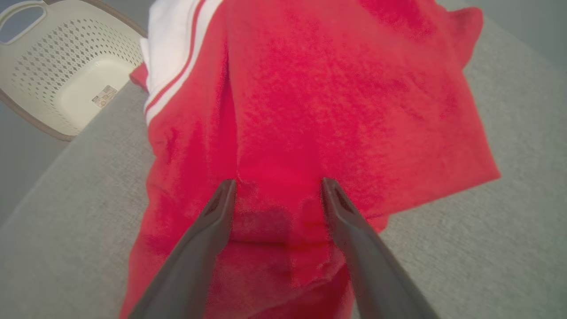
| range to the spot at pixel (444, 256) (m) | 0.109 |
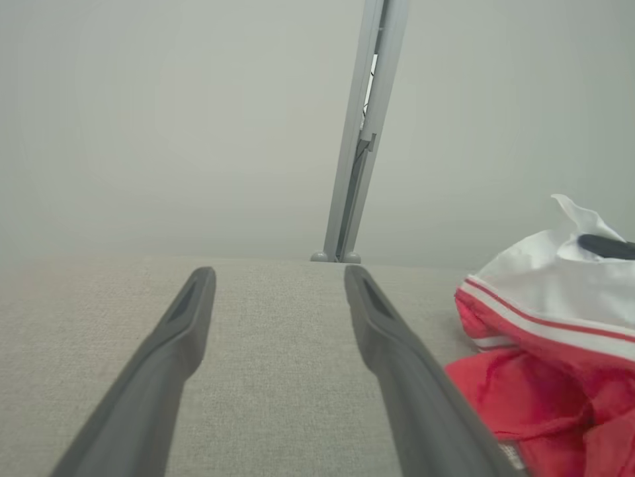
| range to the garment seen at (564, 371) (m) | 0.229 |
